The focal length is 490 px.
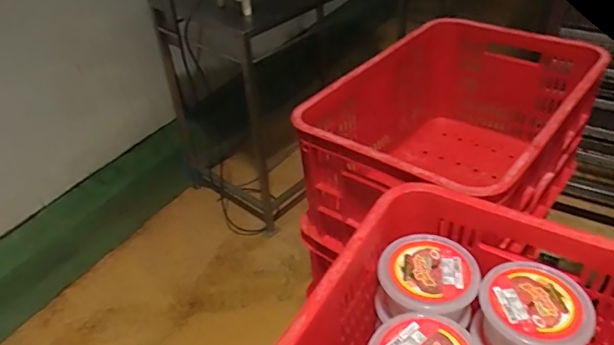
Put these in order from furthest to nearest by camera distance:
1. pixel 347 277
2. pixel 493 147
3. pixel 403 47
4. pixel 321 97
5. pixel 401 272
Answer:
pixel 493 147, pixel 403 47, pixel 321 97, pixel 401 272, pixel 347 277

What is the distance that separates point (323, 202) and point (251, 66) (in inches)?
36.17

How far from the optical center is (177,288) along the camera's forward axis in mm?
1784

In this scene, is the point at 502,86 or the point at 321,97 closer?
the point at 321,97

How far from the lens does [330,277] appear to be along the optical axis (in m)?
0.514

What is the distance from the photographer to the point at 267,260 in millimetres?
1901

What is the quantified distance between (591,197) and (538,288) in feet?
5.565

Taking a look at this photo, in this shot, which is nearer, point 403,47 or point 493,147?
point 403,47

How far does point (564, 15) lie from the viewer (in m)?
1.490

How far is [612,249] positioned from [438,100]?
0.663 meters

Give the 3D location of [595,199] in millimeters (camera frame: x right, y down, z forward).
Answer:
(1187, 110, 1982)

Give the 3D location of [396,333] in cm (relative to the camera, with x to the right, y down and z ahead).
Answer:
(9.7, 17.4, 52.3)

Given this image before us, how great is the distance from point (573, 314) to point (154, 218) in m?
1.781

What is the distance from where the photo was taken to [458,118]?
46.12 inches

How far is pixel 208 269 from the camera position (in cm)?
178.6

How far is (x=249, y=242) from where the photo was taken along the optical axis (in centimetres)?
192.2

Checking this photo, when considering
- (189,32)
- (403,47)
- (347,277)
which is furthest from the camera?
(189,32)

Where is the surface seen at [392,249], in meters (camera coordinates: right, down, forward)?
(0.108, 0.098, 0.616)

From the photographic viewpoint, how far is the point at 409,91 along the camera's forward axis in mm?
1054

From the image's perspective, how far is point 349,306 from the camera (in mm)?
565

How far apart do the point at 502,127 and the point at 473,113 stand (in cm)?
7.5

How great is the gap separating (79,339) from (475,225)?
60.40 inches

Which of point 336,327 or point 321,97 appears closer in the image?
point 336,327
